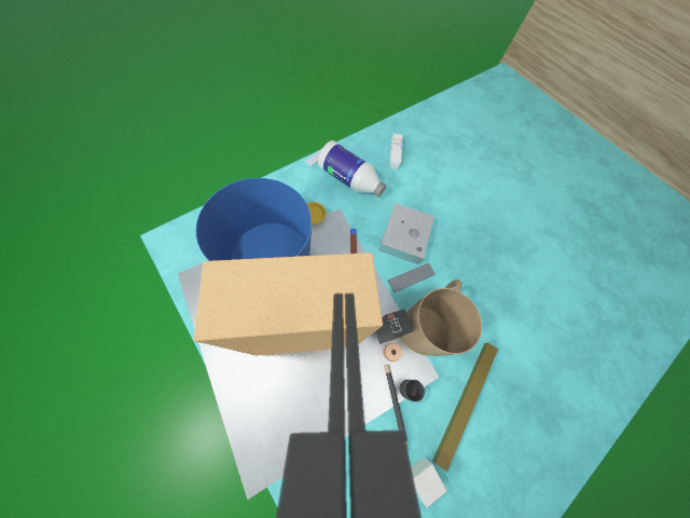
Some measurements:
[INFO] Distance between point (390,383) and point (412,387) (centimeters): 4 cm
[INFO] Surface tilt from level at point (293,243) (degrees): 0 degrees
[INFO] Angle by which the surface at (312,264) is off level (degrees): 0 degrees
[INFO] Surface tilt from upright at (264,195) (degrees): 4 degrees
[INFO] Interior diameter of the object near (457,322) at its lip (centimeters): 9 cm
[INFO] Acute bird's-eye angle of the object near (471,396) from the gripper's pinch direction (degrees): 54 degrees
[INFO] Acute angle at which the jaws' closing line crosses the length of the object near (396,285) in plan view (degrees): 23 degrees
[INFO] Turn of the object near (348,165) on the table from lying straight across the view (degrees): 38 degrees
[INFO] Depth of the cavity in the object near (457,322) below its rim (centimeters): 11 cm
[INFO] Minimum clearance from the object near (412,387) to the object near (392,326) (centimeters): 7 cm
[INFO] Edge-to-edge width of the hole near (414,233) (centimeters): 2 cm
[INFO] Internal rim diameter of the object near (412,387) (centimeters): 3 cm
